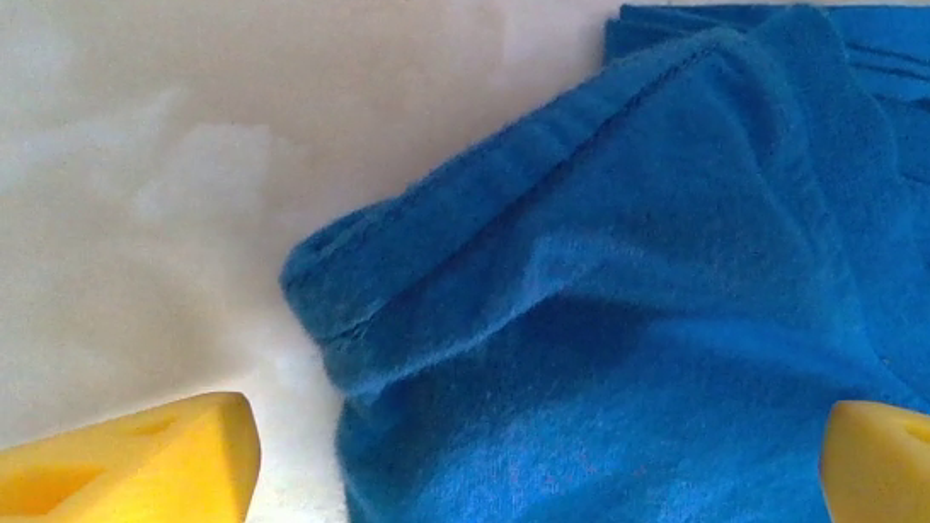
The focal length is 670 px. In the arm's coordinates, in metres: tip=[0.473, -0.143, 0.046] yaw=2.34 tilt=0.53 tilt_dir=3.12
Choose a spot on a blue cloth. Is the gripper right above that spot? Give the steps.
Blue cloth: at (591, 339)
Where the gripper would land: (537, 429)
Gap right in the image ~ 0.009 m
Gap up in the image ~ 0.011 m
Image right, in the arm's axes = (cos(yaw), sin(yaw)) = (cos(2.34), sin(2.34)) = (-0.696, 0.718)
Image up, in the arm's axes = (-sin(yaw), cos(yaw)) = (-0.718, -0.696)
Move = gap right * image right + gap up * image up = 0.009 * (-0.696, 0.718) + 0.011 * (-0.718, -0.696) = (-0.014, -0.001) m
New position = tip + move = (0.473, -0.143) + (-0.014, -0.001) = (0.459, -0.144) m
Length of the move = sqrt((-0.014)**2 + (-0.001)**2) = 0.014 m
Lined up (within 0.02 m)? 0.014 < 0.02, so yes
